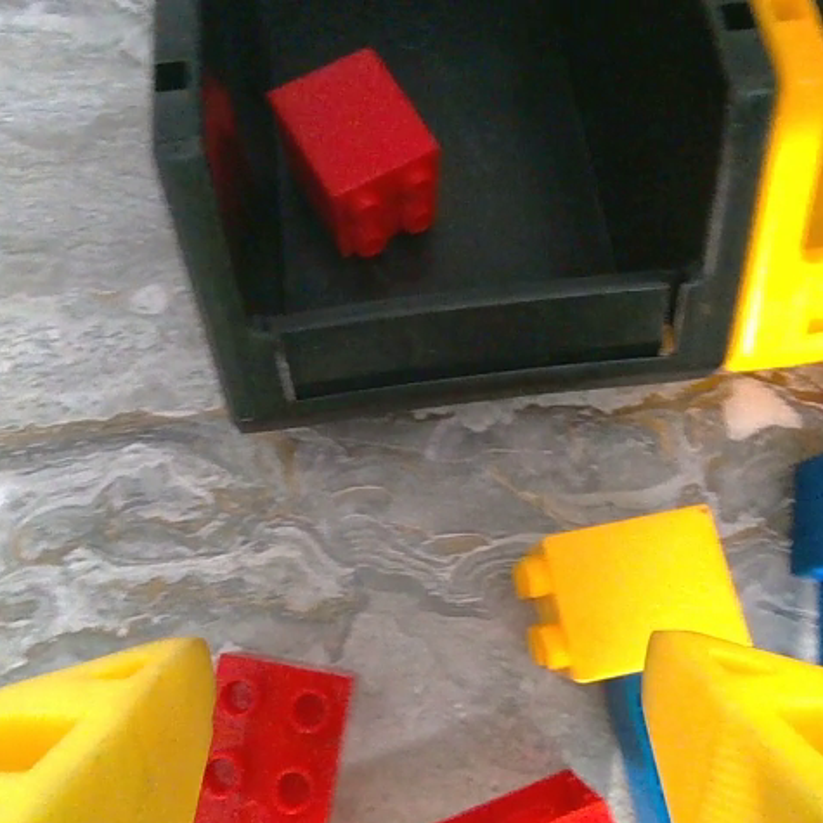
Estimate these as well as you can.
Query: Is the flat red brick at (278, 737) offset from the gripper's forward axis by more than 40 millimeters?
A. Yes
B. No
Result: A
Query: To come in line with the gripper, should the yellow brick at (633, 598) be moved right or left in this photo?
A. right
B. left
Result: B
